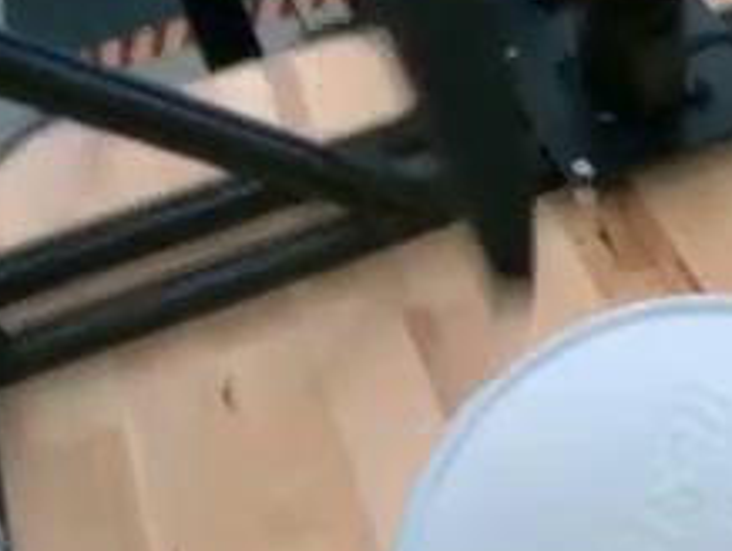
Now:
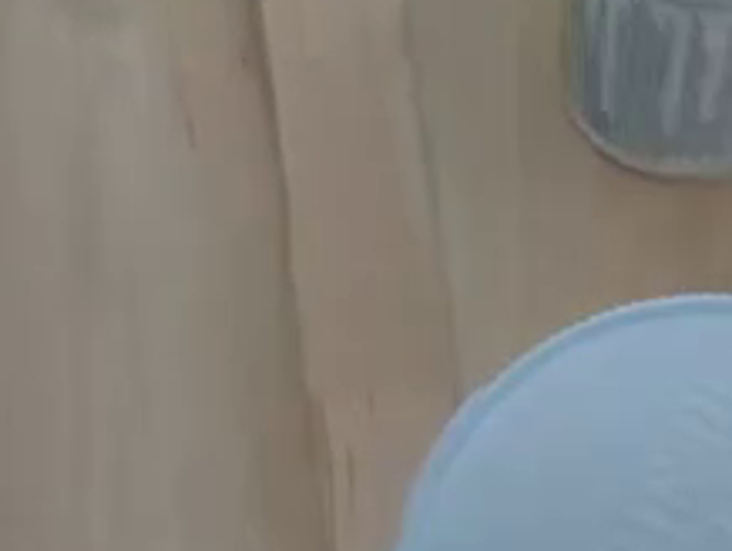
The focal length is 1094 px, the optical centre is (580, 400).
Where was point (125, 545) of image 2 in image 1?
out of view
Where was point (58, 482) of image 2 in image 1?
out of view
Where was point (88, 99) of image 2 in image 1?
out of view
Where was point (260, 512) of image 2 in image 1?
out of view
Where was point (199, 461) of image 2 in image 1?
out of view
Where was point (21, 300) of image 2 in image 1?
out of view
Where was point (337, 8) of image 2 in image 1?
out of view
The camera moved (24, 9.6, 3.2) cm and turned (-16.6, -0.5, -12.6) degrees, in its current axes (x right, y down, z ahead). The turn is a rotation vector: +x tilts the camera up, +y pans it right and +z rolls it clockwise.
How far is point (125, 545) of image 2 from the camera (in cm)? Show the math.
Match in image 1: out of view, so can't triangulate
Depth by eye ≈ 35.0 cm
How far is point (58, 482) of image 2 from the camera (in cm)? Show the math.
Match in image 1: out of view, so can't triangulate
Depth by eye ≈ 35.7 cm
